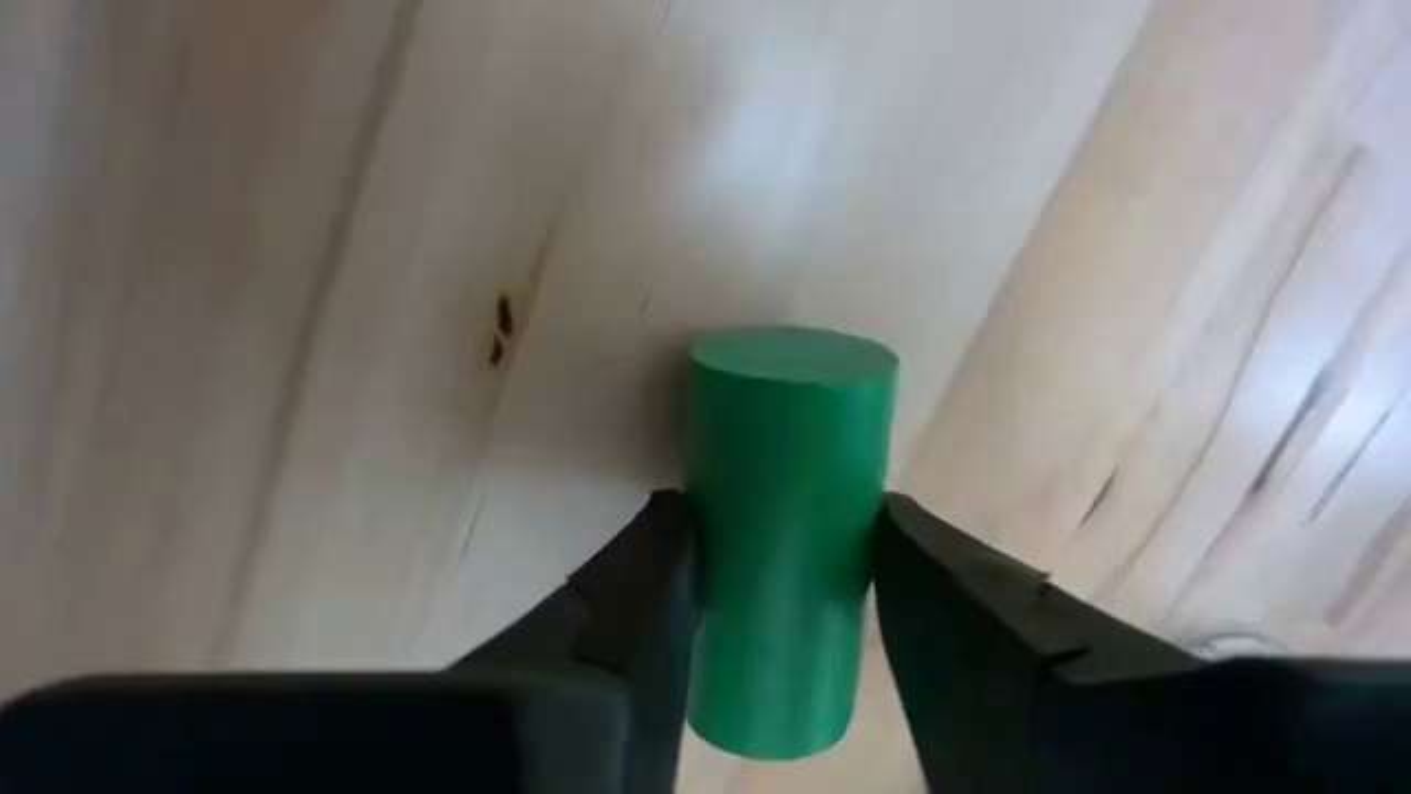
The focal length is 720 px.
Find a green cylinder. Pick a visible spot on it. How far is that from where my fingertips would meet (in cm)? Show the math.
Where the fingertips would meet: pixel (791, 525), depth: about 10.9 cm
Green cylinder: pixel (790, 384), depth: about 8.7 cm
Forward = object depth - fingertip depth = 8.7 - 10.9 = -2.2 cm
Right of the fingertips: about -0.2 cm
Down from the fingertips: about -2.1 cm
Total distance = sqrt(forward^2 + right^2 + down^2) = sqrt((-2.2)^2 + (-0.2)^2 + (-2.1)^2) = 3.0 cm
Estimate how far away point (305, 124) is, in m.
0.091
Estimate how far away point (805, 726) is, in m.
0.100
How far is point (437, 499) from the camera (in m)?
0.111
